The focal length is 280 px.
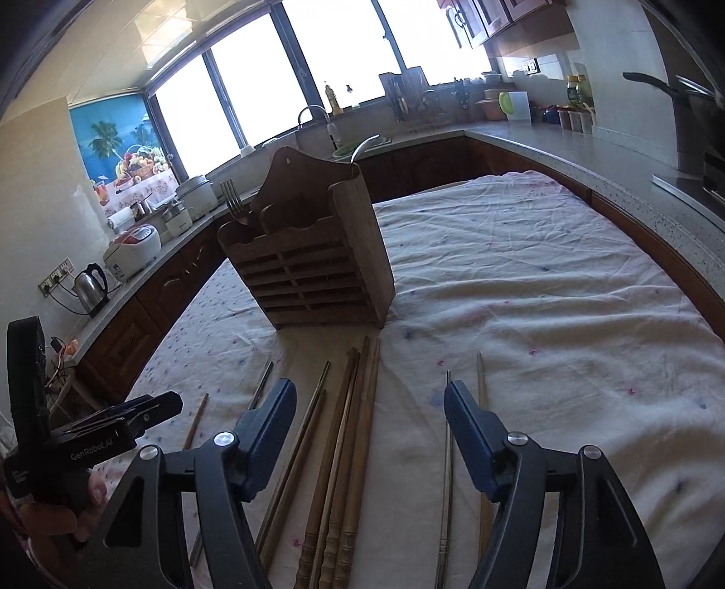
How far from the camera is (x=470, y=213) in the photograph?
401 millimetres

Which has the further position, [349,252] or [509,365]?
[349,252]

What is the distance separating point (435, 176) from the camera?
1.183 m

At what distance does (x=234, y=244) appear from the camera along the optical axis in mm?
255

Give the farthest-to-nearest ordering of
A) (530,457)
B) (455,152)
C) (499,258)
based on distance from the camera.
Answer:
1. (455,152)
2. (499,258)
3. (530,457)

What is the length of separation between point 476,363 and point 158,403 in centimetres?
24.1

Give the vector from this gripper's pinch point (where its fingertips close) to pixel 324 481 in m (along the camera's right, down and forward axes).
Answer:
(-0.031, 0.079, 0.033)

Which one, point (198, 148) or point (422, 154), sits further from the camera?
point (198, 148)

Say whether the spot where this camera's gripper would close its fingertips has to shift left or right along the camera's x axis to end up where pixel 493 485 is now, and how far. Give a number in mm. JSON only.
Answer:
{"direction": "right", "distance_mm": 34}

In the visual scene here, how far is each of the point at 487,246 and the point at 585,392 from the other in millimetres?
218

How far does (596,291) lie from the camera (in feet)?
0.659

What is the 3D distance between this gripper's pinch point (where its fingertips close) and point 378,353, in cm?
11.1

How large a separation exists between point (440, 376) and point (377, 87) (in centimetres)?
196.9

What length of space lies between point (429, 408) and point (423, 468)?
4.5 cm

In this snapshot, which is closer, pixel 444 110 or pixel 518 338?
pixel 518 338

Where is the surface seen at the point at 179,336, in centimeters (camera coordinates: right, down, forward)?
(-33.0, 4.5, 40.6)

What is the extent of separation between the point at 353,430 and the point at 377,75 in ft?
6.050

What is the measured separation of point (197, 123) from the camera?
5.226 ft

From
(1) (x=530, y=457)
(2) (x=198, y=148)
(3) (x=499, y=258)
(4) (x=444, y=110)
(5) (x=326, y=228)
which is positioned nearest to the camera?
(1) (x=530, y=457)

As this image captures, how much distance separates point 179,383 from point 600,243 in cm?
56.9

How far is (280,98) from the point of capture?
5.029 feet

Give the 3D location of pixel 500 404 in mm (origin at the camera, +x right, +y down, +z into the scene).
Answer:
(90, 63, 167)

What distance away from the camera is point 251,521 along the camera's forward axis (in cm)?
14.5

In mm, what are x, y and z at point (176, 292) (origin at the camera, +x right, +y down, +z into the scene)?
(-910, -86, 1097)

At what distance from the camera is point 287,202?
0.244 m

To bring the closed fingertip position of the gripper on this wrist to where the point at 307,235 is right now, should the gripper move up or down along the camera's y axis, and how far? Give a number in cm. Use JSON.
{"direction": "up", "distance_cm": 9.9}

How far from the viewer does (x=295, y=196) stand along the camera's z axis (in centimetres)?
26.4
